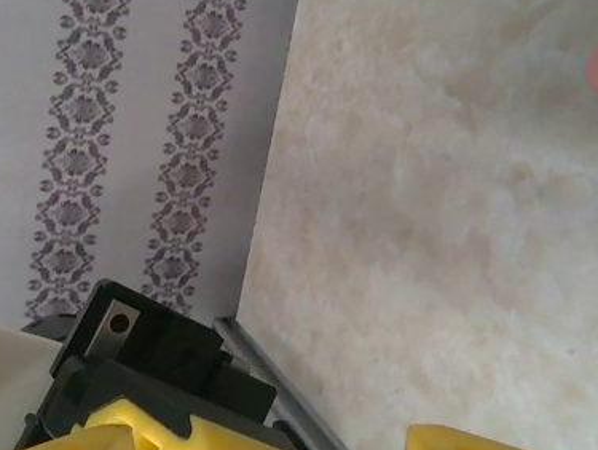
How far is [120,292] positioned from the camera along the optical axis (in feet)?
0.633

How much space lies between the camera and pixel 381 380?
19.86 inches

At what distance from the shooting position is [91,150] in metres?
0.698

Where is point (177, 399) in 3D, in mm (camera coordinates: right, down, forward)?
(-30, 42, 152)

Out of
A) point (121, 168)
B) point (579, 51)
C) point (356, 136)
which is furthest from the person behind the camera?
point (121, 168)

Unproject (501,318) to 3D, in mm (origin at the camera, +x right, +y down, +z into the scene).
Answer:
(127, 59, 403)

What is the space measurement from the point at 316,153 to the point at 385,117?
0.376 ft

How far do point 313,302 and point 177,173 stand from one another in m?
0.255

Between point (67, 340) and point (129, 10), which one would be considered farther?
point (129, 10)

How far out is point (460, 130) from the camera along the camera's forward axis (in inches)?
17.61

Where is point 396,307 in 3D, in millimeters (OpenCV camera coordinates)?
(75, 64, 495)

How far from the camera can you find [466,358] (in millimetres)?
426

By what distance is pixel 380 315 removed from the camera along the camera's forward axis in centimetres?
51.3

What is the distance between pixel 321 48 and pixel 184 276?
33.6 centimetres

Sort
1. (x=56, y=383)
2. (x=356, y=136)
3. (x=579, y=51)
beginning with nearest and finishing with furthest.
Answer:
(x=56, y=383) → (x=579, y=51) → (x=356, y=136)

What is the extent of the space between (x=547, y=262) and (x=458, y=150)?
0.109 metres

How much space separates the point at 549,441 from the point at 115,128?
54.1cm

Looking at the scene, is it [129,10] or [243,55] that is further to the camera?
[243,55]

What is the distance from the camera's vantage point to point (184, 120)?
0.736m

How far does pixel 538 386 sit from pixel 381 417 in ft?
0.519

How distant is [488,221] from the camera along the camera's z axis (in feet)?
1.373

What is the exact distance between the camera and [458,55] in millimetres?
455
